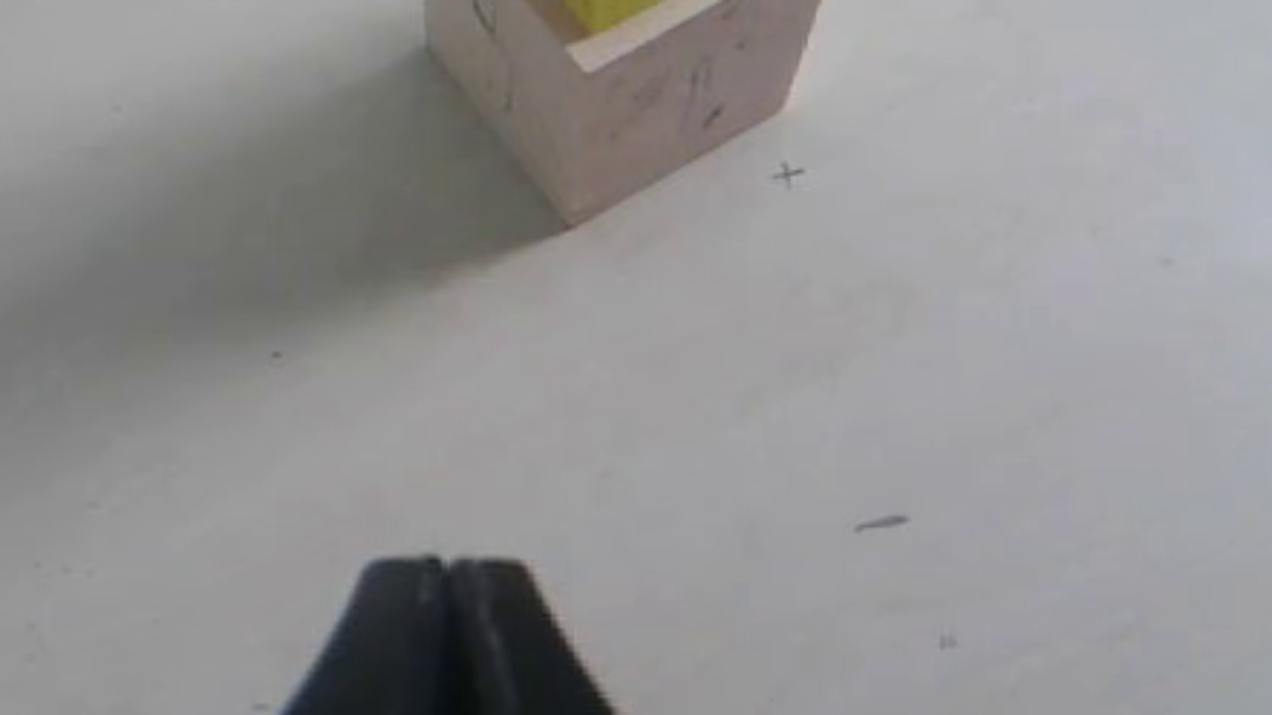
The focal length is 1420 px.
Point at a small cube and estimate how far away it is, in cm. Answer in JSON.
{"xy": [612, 108], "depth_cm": 36.1}
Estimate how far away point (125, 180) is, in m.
0.422
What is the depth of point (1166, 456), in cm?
37.2
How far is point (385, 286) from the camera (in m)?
0.403
